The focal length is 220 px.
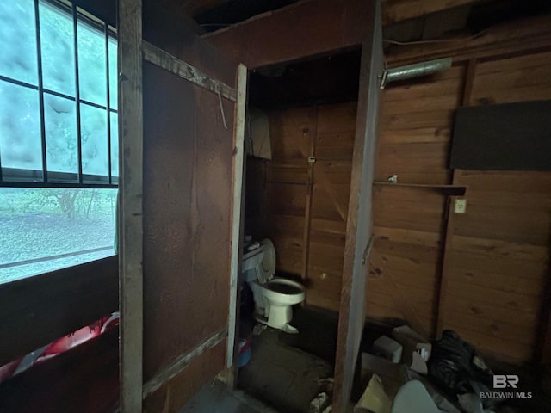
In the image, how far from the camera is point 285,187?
2549 millimetres

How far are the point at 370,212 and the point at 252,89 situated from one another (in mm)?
1772

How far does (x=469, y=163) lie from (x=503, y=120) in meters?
0.34

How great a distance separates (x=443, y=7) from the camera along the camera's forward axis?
3.91 feet

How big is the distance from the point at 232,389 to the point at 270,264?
1.12 m

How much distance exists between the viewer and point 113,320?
1327 mm

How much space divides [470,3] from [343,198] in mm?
1531

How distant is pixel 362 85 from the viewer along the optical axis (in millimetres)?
976

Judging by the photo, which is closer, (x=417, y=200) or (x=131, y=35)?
(x=131, y=35)

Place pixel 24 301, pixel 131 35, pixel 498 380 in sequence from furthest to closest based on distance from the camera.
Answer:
pixel 498 380 > pixel 24 301 > pixel 131 35

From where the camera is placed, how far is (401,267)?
77.9 inches

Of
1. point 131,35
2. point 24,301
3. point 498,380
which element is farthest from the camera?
point 498,380

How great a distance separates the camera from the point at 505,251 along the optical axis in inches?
64.0

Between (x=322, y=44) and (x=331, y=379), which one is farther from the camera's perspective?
(x=331, y=379)

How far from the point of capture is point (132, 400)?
2.53 ft

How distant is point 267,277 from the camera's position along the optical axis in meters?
2.34

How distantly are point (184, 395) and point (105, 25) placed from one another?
6.79 feet

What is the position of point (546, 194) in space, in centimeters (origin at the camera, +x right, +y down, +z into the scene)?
(190, -8, 151)

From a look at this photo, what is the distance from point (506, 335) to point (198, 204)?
8.05ft

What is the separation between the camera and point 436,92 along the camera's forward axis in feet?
5.78

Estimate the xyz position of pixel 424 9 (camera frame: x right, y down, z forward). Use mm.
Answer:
(847, -1121, 1220)

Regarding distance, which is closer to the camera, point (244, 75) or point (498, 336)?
point (244, 75)

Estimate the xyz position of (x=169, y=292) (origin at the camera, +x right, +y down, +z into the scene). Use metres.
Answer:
(-0.44, 0.36, 0.89)
